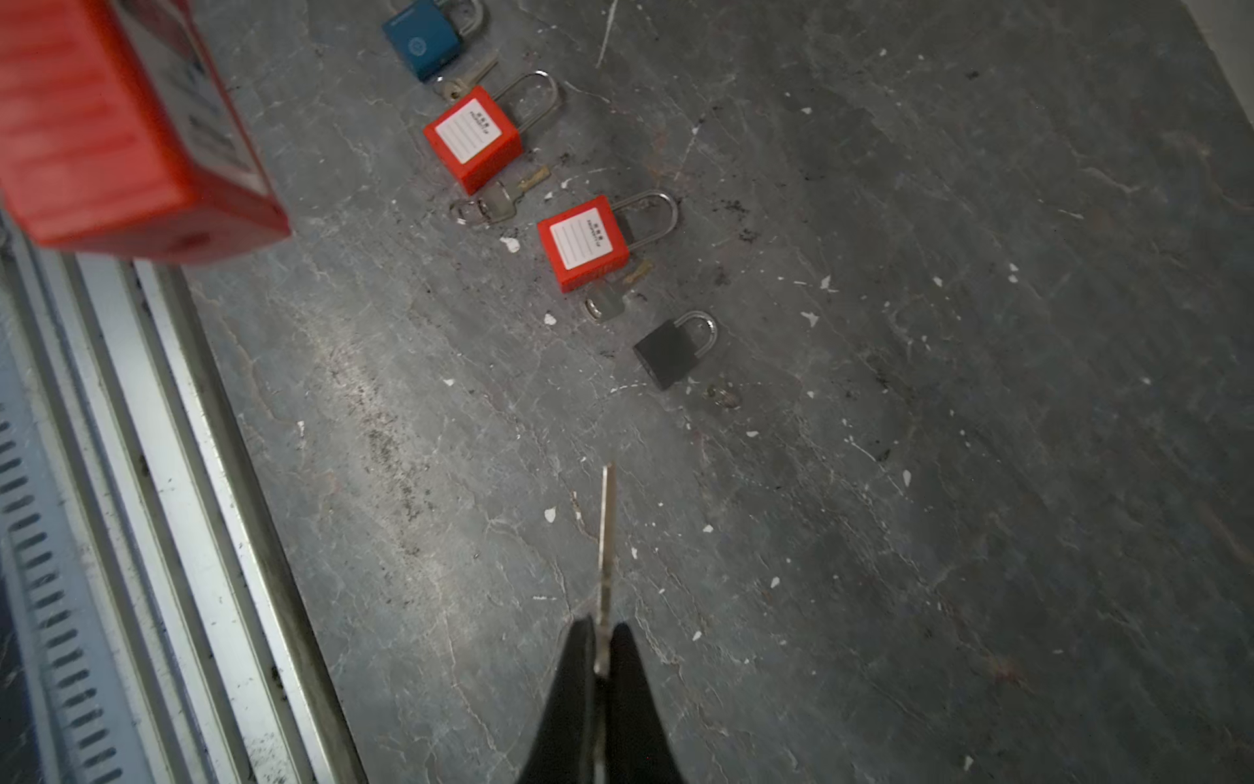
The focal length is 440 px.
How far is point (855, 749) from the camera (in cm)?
26.4
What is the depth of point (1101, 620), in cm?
27.8
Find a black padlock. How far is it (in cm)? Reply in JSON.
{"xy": [668, 355], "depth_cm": 27.3}
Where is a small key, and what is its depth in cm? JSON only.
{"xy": [450, 88], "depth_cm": 28.8}
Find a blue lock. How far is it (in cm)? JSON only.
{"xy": [424, 39], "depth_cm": 27.6}
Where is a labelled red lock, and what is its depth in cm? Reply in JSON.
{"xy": [132, 172], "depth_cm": 5.8}
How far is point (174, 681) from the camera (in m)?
0.250
